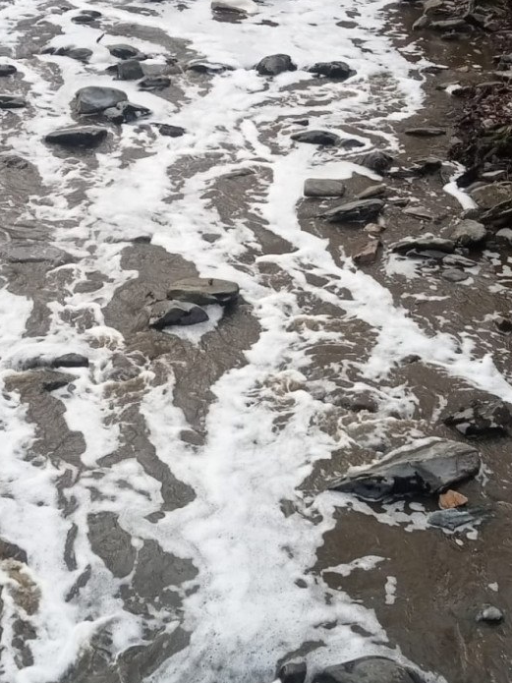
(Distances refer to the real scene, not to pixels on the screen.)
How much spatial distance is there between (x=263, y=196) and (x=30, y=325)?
2.62 meters

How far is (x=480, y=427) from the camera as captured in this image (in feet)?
18.9

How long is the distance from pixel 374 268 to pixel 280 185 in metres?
1.60

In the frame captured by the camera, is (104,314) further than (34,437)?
Yes

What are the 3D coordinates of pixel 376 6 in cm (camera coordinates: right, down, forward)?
(151, -421, 1341)

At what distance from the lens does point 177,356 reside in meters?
6.40

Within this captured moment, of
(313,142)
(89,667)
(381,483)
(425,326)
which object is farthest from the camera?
(313,142)

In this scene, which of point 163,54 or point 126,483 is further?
point 163,54

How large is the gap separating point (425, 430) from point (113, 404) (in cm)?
170

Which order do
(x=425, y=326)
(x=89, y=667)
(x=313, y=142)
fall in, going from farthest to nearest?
(x=313, y=142) → (x=425, y=326) → (x=89, y=667)

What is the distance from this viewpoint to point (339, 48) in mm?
11893

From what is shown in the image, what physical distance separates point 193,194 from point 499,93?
141 inches

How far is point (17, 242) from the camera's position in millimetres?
7618

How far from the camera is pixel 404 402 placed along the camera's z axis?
6003 millimetres

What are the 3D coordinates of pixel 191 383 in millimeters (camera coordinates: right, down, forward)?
(-374, 240, 6142)

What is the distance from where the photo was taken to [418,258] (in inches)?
298

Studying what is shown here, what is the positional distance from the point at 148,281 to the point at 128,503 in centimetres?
228

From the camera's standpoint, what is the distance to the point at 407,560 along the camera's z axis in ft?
16.2

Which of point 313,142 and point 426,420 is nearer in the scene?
point 426,420

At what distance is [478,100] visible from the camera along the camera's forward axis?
33.6 feet

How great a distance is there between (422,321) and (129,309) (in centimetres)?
186

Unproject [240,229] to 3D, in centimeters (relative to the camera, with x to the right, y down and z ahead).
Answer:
(-12, -84, 796)

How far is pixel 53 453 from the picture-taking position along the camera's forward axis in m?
5.53
